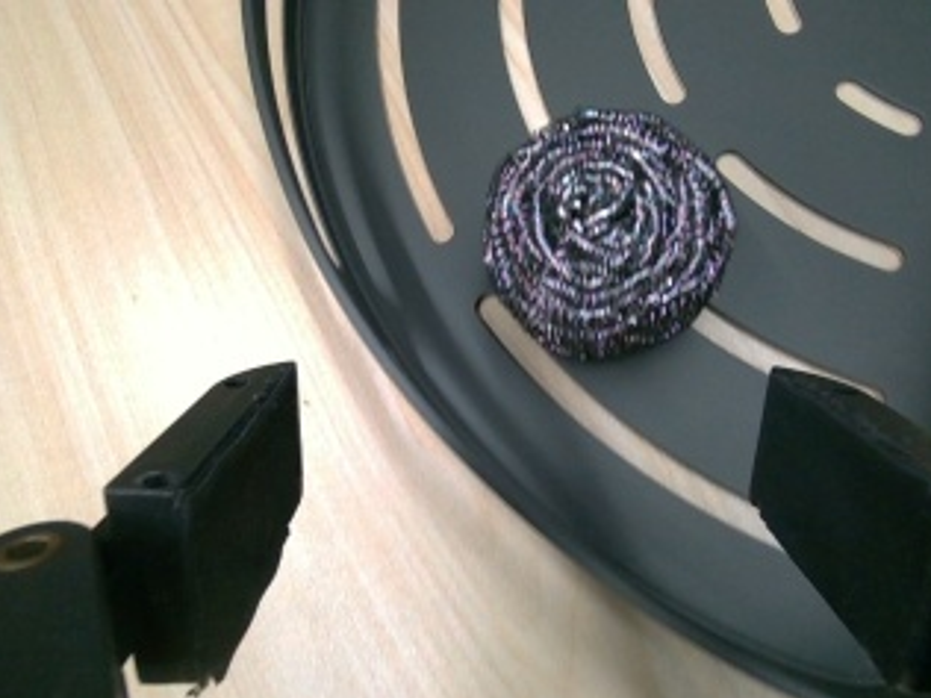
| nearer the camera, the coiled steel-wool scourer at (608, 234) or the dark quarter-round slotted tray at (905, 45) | The coiled steel-wool scourer |
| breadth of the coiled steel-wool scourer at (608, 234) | 5.5 cm |
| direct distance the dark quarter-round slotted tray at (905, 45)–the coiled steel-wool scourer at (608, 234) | 12.0 cm |
